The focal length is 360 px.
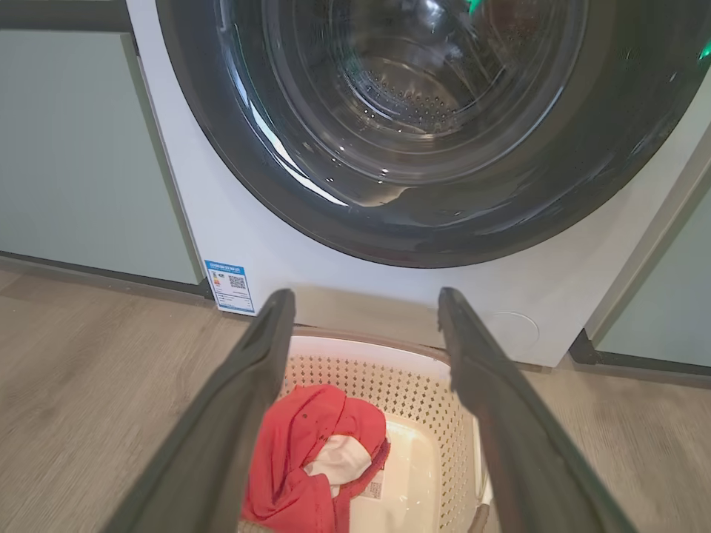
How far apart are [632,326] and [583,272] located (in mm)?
142

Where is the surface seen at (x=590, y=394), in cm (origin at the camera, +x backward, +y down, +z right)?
(-58.3, 21.4, 39.1)

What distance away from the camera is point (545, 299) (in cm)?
49.1

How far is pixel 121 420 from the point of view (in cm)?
55.0

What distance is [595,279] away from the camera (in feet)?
1.477

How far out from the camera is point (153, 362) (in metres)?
0.626

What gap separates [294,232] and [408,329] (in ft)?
0.803

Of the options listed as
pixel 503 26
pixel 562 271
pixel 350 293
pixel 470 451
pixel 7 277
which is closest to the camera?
pixel 503 26

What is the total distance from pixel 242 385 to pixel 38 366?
0.750m

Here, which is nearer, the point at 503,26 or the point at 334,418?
the point at 503,26

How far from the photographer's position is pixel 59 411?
0.561 metres

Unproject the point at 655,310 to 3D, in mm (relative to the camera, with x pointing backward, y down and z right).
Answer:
(-470, 61, 412)

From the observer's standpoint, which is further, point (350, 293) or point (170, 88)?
point (350, 293)

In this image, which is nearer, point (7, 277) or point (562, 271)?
point (562, 271)

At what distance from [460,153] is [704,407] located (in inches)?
24.29

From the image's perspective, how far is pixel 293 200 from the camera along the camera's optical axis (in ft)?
1.429

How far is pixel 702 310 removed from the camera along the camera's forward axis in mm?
453

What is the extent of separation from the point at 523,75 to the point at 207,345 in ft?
2.020

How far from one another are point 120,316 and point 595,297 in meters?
0.797

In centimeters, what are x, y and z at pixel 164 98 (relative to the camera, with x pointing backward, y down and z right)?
(-42.7, -19.5, -22.1)

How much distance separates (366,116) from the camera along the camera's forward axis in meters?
0.405

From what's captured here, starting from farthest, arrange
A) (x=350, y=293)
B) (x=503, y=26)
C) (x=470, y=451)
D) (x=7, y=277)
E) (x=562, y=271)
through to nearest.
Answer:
(x=7, y=277)
(x=350, y=293)
(x=562, y=271)
(x=470, y=451)
(x=503, y=26)

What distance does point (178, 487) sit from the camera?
58mm
